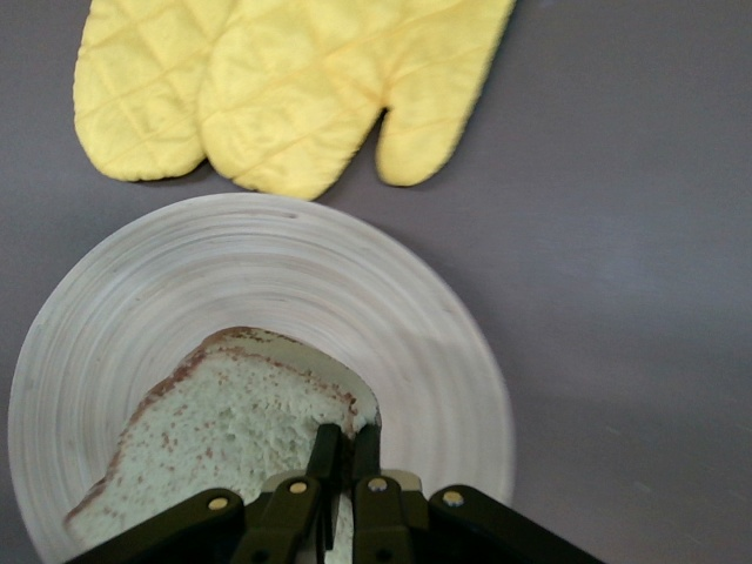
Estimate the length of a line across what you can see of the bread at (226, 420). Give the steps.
Real span ≈ 10.9 cm
Edges: (66, 523), (328, 356)
Span in the image = √((328 - 66)² + (523 - 356)²) = 311 px
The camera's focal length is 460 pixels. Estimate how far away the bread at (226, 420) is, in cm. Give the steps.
Depth = focal length × real span / span in the image = 460 × 10.9 / 311 = 16.1 cm
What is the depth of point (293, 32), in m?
0.267
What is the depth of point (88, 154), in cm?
28.4
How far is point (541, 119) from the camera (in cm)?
28.6
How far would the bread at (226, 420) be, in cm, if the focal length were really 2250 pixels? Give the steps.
Depth = focal length × real span / span in the image = 2250 × 10.9 / 311 = 78.9 cm
